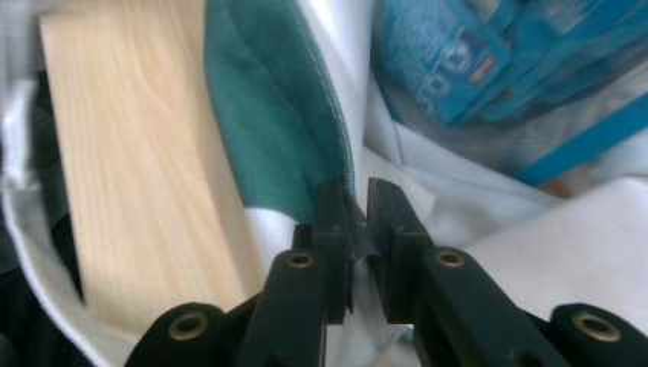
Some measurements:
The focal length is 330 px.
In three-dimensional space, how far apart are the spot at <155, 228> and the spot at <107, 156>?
About 49 mm
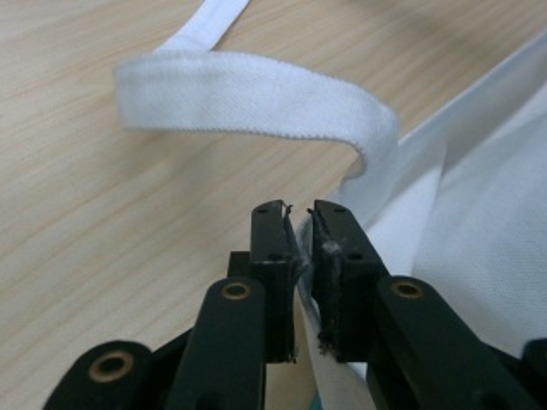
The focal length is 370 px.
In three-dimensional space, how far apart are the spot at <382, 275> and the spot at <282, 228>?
About 28 mm
